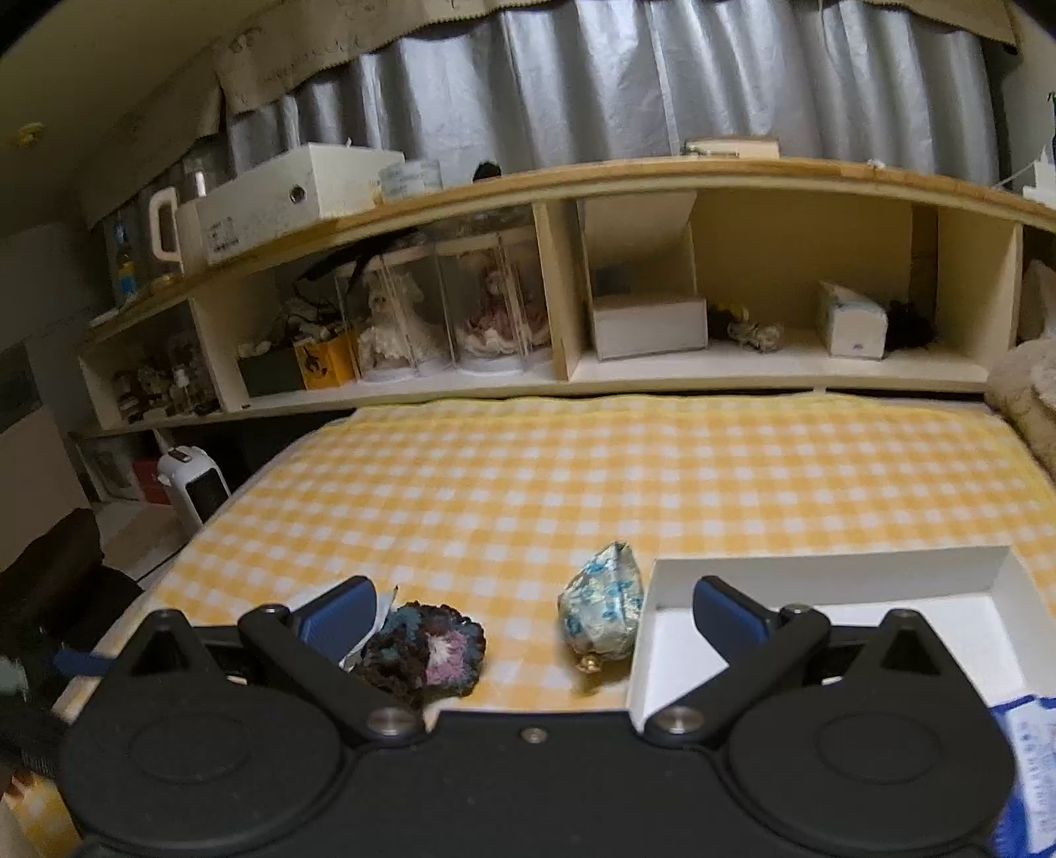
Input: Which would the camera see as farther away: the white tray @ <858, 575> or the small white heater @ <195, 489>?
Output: The small white heater, it's more distant.
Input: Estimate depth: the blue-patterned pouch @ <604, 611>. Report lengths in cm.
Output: Roughly 31.4 centimeters from the viewpoint.
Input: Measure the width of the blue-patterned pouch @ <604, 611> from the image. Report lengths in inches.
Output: Somewhere near 2.5 inches.
